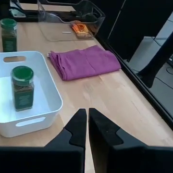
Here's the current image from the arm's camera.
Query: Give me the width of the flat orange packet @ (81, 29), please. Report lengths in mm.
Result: 52 millimetres.
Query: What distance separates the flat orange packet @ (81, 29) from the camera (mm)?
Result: 623 millimetres.
